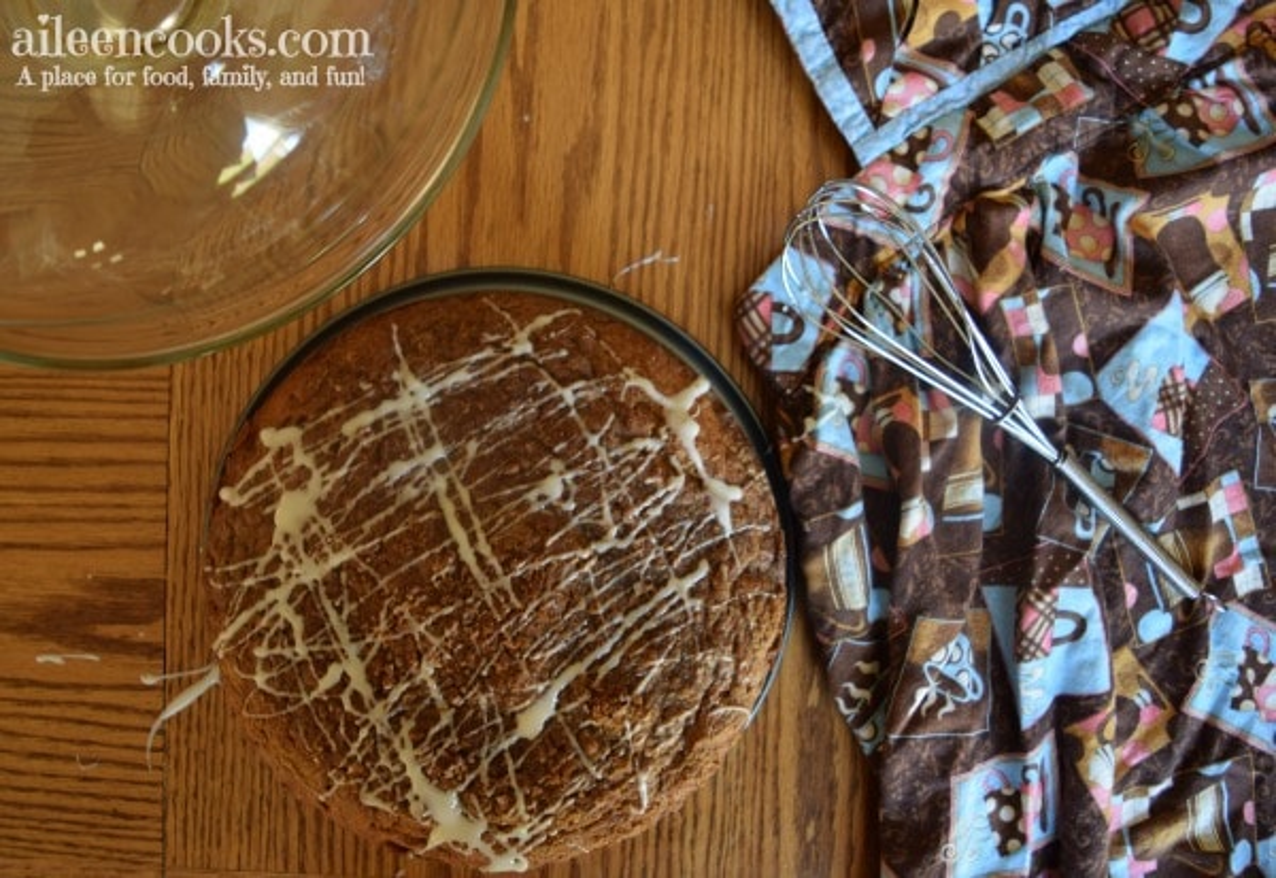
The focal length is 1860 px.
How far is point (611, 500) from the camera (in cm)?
73.1
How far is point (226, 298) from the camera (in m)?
0.631
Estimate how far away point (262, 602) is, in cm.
74.0
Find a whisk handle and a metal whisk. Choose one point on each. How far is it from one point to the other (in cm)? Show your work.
Whisk handle: at (1130, 528), depth ≈ 78.6 cm
Metal whisk: at (919, 309), depth ≈ 79.9 cm
Gap in the image plane ≈ 12.8 cm
Depth gap = 79.9 - 78.6 = 1.3 cm
Straight-line distance = sqrt(gap in the image plane^2 + depth gap^2) = sqrt(12.8^2 + 1.3^2) = 12.9 cm
